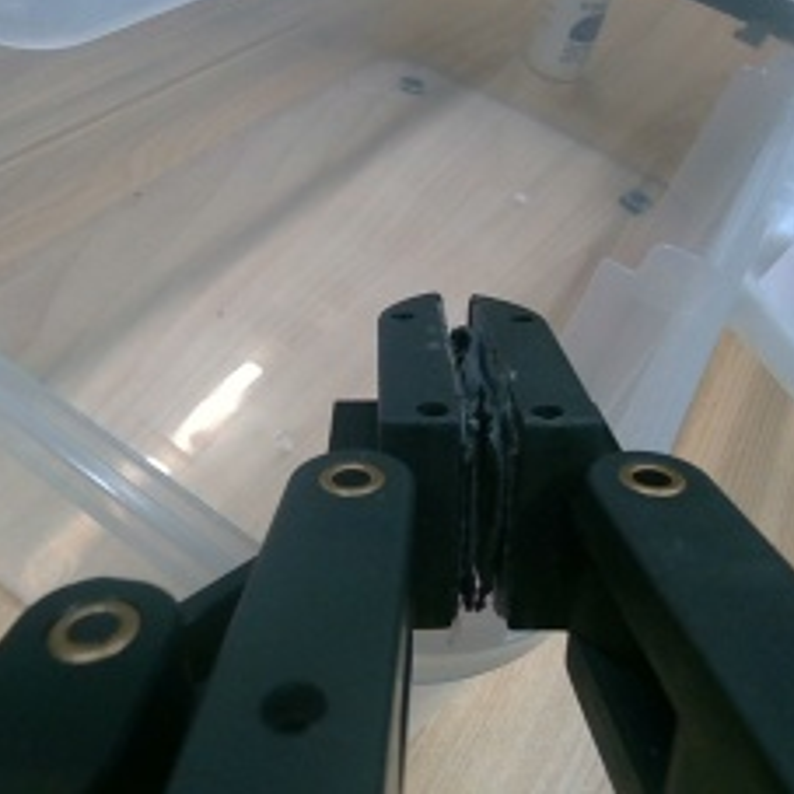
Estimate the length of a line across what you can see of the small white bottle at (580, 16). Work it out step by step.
Actual size ~ 3.0 cm
Edge pixels: (545, 3), (601, 24)
Apparent size = sqrt((601 - 545)**2 + (24 - 3)**2) = 60 px
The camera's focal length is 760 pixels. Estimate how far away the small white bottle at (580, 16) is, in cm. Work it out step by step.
Depth = focal length * actual size / apparent size = 760 * 3.0 / 60 = 38.0 cm
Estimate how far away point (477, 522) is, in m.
0.088
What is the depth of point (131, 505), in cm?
8.1
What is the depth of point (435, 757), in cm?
17.1
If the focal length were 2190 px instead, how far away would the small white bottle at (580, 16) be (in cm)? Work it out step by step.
Depth = focal length * actual size / apparent size = 2190 * 3.0 / 60 = 109.5 cm
